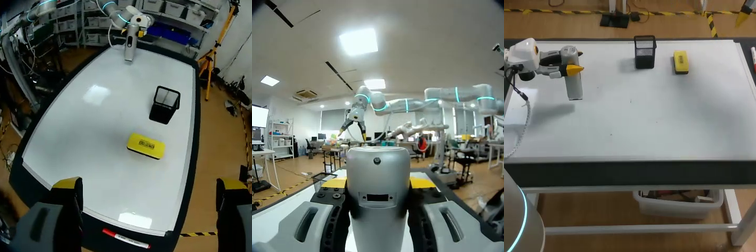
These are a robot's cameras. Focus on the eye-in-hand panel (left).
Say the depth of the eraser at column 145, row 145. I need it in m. I'd estimate 0.338 m.
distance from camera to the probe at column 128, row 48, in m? It's 0.457 m away.
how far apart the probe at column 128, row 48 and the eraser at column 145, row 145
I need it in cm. It comes to 42.6 cm.
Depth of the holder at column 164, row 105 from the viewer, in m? The camera is 0.326 m from the holder at column 164, row 105.
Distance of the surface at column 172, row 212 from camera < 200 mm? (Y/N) N
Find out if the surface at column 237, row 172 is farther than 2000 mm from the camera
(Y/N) N
